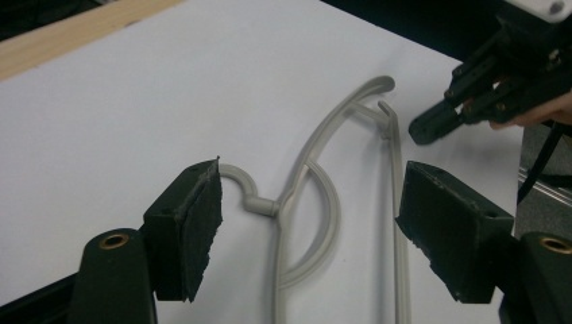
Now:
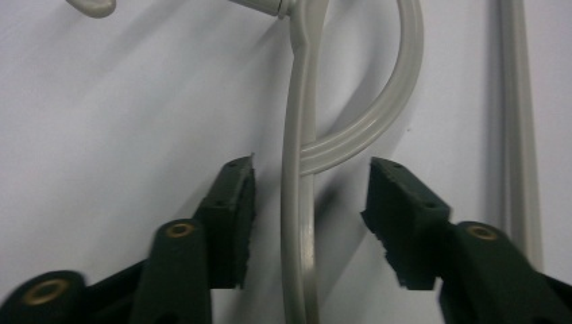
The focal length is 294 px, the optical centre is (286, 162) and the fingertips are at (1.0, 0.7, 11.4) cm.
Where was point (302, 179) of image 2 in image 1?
[280, 292]
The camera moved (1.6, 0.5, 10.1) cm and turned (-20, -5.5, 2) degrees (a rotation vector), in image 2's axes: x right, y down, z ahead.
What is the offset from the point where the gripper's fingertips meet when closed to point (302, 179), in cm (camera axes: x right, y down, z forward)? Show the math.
Same point in image 1: (280, 292)
Lens distortion: small, but the point shifts too little to triangulate reliably
Depth ≈ 9.1 cm
Right of the camera = (x - centre x) * depth / focal length = (302 - 286) * 9.1 / 294 = 0.5 cm
Down from the camera = (y - centre y) * depth / focal length = (179 - 162) * 9.1 / 294 = 0.5 cm
From the fingertips = (right, down, depth) - fingertips = (0.5, 0.5, 9.1) - (1.0, 0.7, 11.4) = (-0.5, -0.2, -2.3) cm
Between the fingers? yes
